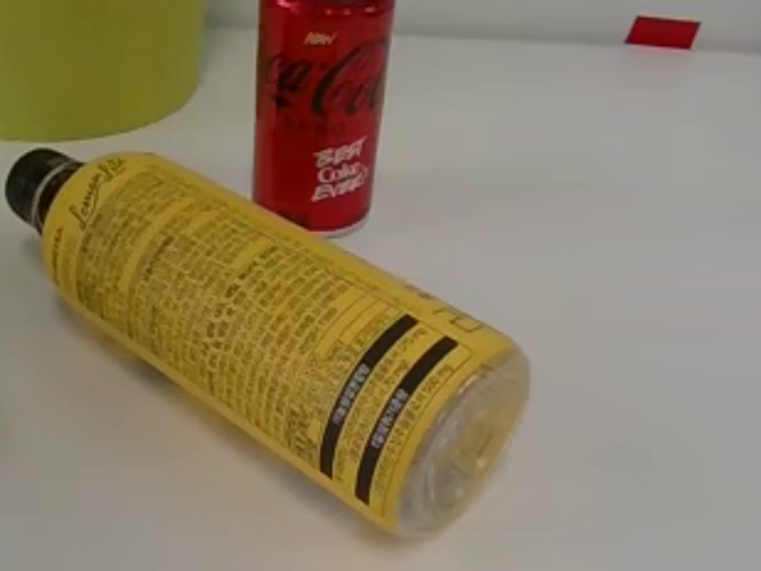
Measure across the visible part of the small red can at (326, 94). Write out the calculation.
Real size ≈ 5.0 cm
Opposite edges: (258, 87), (383, 100)
Size in pixels = √((383 - 258)² + (100 - 87)²) = 126 px
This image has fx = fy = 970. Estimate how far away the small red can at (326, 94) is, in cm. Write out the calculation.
Depth = focal length × real size / size in pixels = 970 × 5.0 / 126 = 38.5 cm
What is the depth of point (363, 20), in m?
0.355
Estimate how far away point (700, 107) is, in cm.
55.0
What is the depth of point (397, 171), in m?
0.468
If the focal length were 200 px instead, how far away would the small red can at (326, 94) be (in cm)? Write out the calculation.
Depth = focal length × real size / size in pixels = 200 × 5.0 / 126 = 7.9 cm
